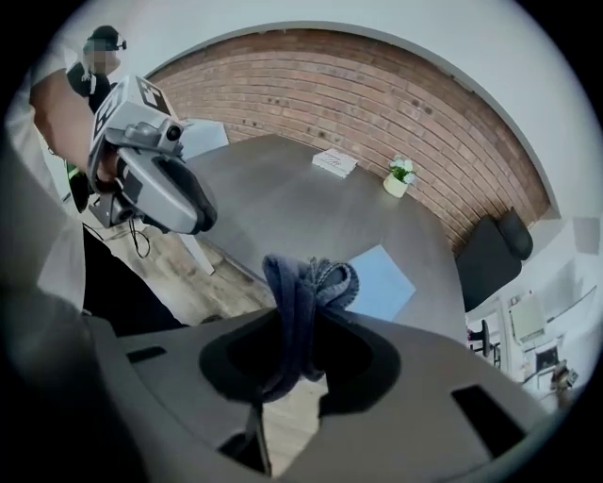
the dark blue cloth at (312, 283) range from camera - 4 inches
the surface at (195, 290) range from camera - 33 inches
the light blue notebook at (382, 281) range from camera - 11 inches
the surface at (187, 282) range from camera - 33 inches
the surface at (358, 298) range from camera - 10 inches
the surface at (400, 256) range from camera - 14 inches
